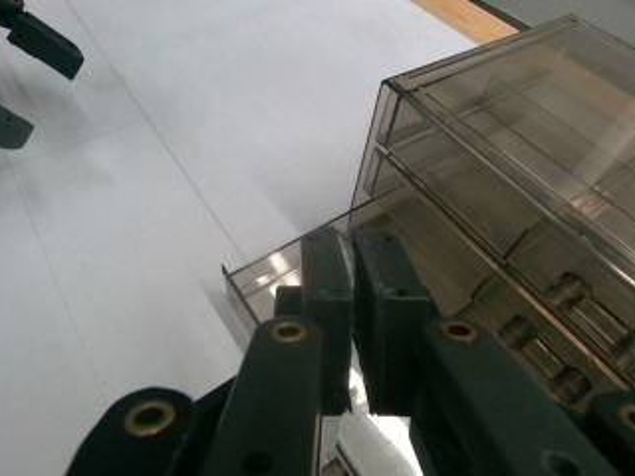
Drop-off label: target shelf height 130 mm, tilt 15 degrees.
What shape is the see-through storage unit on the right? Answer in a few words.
Rectangular box
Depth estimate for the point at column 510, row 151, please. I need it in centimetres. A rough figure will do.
17
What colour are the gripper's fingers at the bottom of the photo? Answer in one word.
Black
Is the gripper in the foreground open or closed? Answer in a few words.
Closed, or nearly closed
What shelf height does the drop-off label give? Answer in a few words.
130 mm
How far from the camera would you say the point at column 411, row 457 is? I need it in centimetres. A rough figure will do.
19
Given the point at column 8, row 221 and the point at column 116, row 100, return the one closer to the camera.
point at column 8, row 221
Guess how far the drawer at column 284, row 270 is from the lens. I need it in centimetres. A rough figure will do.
24
